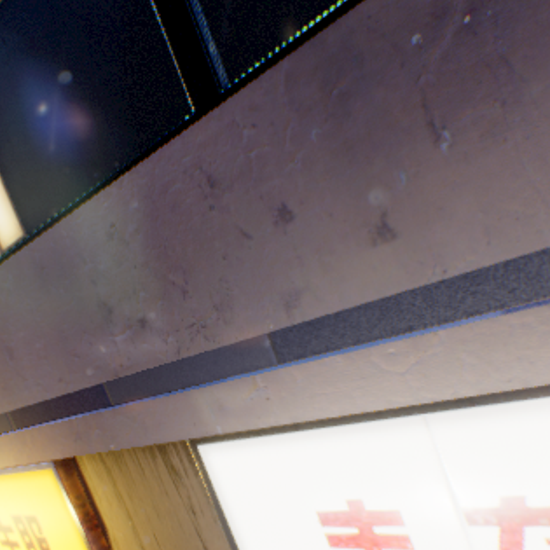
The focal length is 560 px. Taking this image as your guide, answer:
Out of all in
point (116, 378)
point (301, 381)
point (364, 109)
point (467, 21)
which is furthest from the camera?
point (116, 378)

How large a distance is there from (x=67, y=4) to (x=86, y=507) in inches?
136

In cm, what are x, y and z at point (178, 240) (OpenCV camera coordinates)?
(-46, -15, 264)

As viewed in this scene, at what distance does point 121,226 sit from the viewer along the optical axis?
2814 mm

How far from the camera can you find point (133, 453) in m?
3.62

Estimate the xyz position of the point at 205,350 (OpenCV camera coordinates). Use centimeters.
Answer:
(-35, 38, 270)

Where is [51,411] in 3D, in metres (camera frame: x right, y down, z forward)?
(-1.53, 0.93, 3.54)

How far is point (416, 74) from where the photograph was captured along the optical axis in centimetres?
200

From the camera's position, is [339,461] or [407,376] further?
[339,461]

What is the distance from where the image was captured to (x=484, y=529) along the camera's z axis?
228 centimetres

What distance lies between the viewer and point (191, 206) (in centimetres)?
256

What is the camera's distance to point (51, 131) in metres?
3.89

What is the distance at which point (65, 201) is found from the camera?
156 inches

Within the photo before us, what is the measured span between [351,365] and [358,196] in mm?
657

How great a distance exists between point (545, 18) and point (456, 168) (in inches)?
16.7

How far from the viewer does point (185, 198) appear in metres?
2.57

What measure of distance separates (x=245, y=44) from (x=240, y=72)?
123mm

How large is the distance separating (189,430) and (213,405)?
261mm

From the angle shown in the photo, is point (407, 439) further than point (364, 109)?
Yes

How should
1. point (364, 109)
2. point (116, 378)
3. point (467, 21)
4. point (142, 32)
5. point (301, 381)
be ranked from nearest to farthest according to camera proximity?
1. point (467, 21)
2. point (364, 109)
3. point (301, 381)
4. point (116, 378)
5. point (142, 32)

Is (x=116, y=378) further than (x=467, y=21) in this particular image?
Yes

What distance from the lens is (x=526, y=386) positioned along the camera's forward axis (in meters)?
2.00

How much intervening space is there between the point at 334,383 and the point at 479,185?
908 mm
